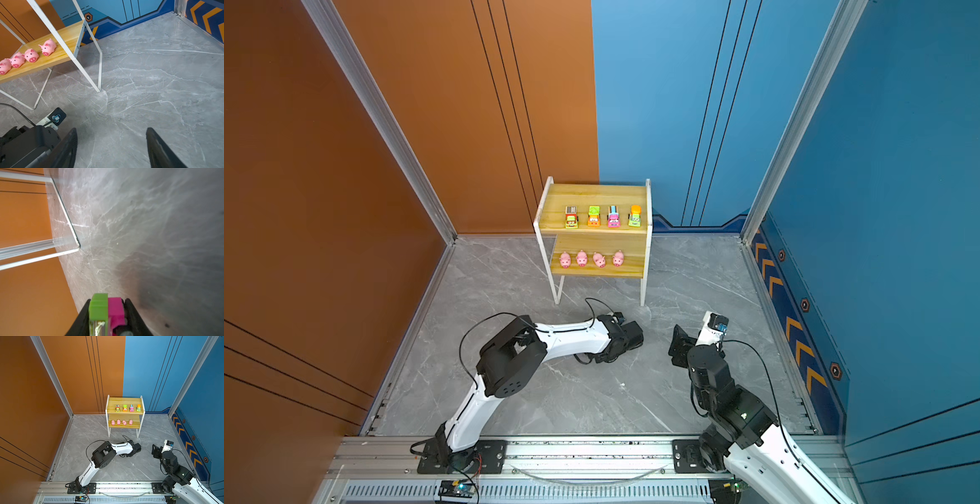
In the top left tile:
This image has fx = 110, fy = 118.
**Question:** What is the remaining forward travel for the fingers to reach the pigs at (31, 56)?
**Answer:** 21.6 centimeters

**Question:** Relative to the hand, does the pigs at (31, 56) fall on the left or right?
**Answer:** left

